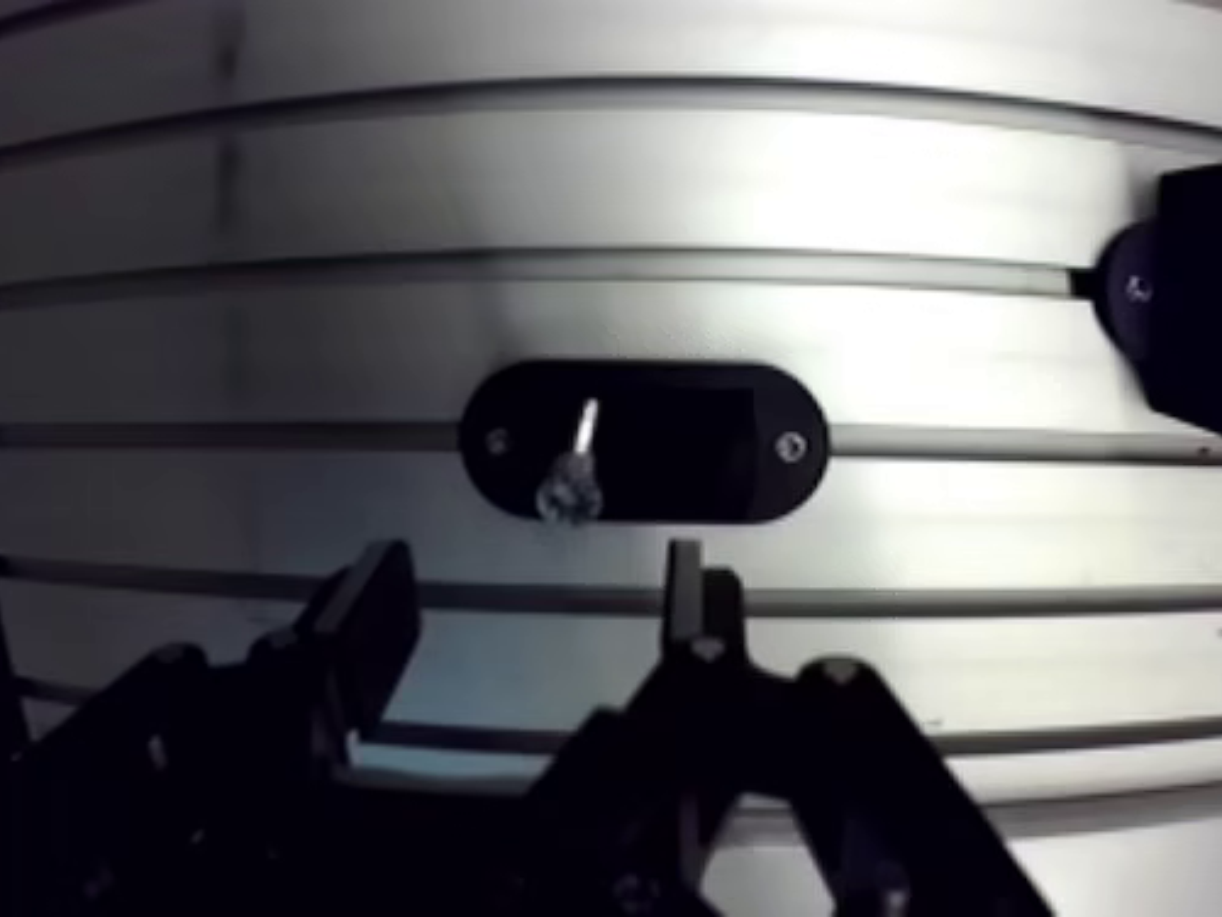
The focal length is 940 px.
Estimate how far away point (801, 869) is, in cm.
29.4
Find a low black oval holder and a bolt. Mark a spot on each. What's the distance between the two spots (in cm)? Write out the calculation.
Low black oval holder: at (711, 428), depth ≈ 25.4 cm
Bolt: at (791, 445), depth ≈ 26.0 cm
Gap across the image ≈ 2.3 cm
Depth gap = 26.0 − 25.4 = 0.6 cm
Distance = √(gap across the image² + depth gap²) = √(2.3² + 0.6²) = 2.4 cm
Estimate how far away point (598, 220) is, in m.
0.255
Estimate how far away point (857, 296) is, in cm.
26.1
